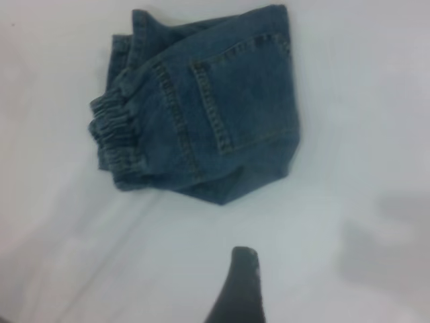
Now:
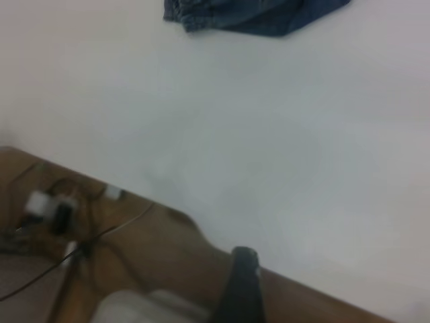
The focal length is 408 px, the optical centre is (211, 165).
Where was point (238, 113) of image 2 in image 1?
[178, 285]
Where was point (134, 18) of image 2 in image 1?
[70, 163]
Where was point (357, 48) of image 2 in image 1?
[296, 227]
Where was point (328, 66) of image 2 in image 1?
[266, 243]
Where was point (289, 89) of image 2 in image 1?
[229, 263]
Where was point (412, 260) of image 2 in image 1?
out of view
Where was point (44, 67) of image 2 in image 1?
out of view
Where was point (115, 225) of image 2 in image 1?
out of view
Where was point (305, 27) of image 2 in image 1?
[243, 195]
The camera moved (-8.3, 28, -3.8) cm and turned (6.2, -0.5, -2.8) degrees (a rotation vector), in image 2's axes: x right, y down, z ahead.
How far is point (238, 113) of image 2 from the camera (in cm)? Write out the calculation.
In image 1: (178, 285)
Lens distortion: small
Corrected for the turn = (178, 285) rotated by (-6.2, 0.5, 2.8) degrees = (173, 333)
Parallax in y = 333 - 113 = 220 px
Pixels from centre = 333 - 165 = 168 px
Depth = (focal length × move down - pixels from centre × move ahead) / parallax = (408 × 28 - 168 × (-3.8)) / 220 = (11424 - (-638.4)) / 220 = 12062.4 / 220 = 54.8 cm
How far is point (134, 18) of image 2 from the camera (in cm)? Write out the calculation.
In image 1: (70, 163)
Lens distortion: small
Corrected for the turn = (70, 163) rotated by (-6.2, 0.5, 2.8) degrees = (73, 200)
Parallax in y = 200 - 18 = 182 px
Pixels from centre = 200 - 165 = 35 px
Depth = (focal length × move down - pixels from centre × move ahead) / parallax = (408 × 28 - 35 × (-3.8)) / 182 = (11424 - (-133)) / 182 = 11557 / 182 = 63.5 cm
